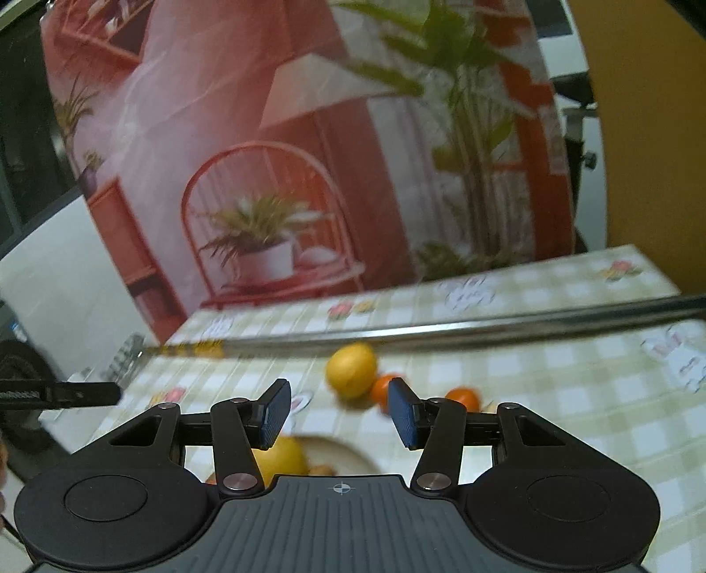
Work out how far the large yellow fruit @ (283, 459) is from the plate @ (349, 452).
Options: 5.8 cm | 2.9 cm
5.8 cm
Please identify which of the large yellow fruit @ (283, 459) and the spot at pixel (503, 257) is nearest the camera.
Options: the spot at pixel (503, 257) | the large yellow fruit @ (283, 459)
the large yellow fruit @ (283, 459)
What's the depth of the plate @ (349, 452) in this frame?
Options: 18.8 cm | 53.9 cm | 37.9 cm | 26.7 cm
26.7 cm
If I'm looking through this camera, how far away is the spot at pixel (351, 367)?
Options: 33.2 cm | 63.0 cm
33.2 cm
